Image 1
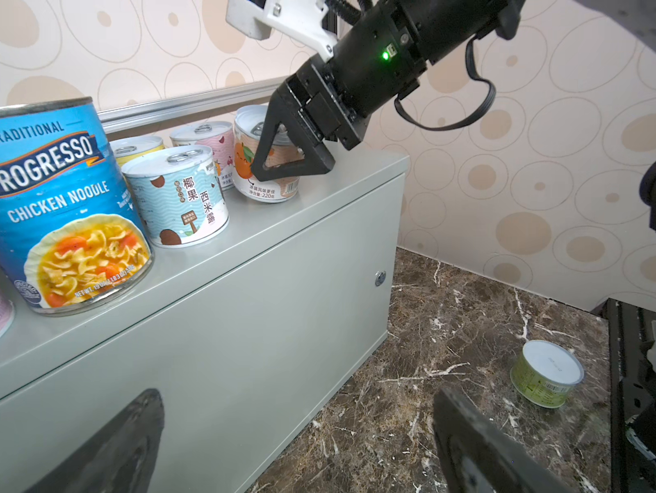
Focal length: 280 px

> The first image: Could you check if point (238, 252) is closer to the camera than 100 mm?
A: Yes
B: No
B: No
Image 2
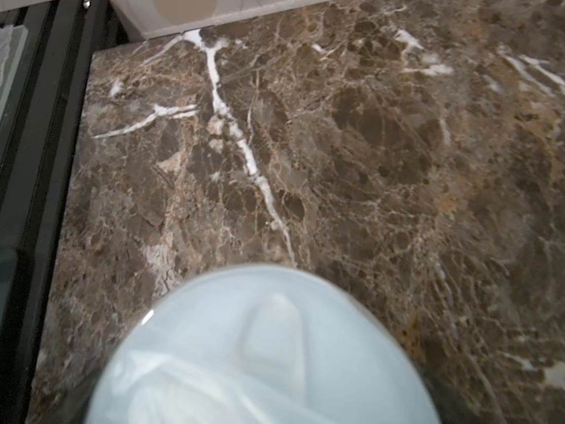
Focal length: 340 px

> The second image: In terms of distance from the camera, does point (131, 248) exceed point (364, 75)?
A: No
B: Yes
A: No
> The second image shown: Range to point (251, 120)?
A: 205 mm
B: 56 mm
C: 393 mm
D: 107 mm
A: 205 mm
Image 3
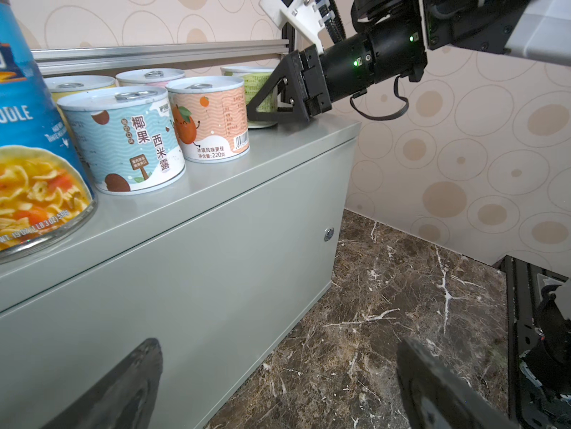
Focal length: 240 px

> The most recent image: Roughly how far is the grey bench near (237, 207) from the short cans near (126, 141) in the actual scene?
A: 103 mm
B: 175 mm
A: 103 mm
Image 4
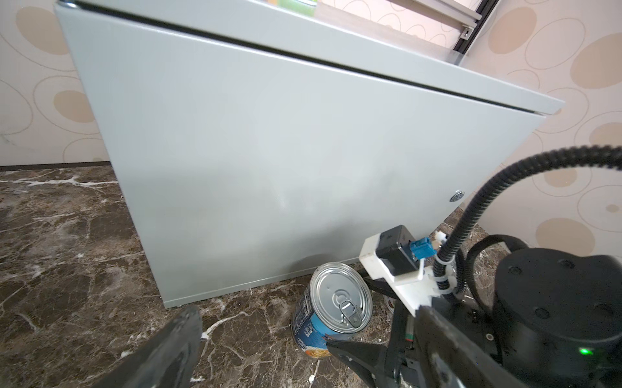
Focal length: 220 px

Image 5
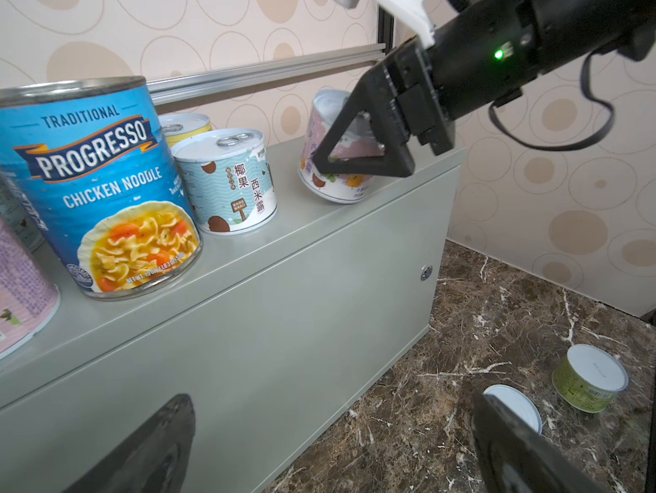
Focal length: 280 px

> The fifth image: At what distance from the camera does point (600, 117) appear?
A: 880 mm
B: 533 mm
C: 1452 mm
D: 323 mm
B: 533 mm
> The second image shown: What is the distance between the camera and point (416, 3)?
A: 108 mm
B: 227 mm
B: 227 mm
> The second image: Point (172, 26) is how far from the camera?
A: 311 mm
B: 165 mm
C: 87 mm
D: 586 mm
A: 311 mm
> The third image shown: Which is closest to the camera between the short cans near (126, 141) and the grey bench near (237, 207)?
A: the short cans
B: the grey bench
A: the short cans
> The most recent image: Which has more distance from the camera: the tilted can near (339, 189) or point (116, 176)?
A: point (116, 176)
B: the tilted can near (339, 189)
B: the tilted can near (339, 189)
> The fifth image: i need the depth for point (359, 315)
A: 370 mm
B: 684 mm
A: 370 mm
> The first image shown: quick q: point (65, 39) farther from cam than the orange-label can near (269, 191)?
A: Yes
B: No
A: Yes
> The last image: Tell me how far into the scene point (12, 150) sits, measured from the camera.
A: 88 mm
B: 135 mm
B: 135 mm
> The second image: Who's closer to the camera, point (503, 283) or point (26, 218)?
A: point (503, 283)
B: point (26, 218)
A: point (503, 283)
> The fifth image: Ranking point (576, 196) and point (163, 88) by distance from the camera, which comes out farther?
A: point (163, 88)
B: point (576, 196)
B: point (576, 196)
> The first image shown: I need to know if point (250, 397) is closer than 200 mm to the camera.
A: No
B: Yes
A: No
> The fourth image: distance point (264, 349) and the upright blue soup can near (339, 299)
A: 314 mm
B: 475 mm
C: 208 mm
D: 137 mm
D: 137 mm
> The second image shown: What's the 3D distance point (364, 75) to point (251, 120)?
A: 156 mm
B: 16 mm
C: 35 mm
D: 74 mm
D: 74 mm
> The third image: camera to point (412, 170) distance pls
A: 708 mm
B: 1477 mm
A: 708 mm
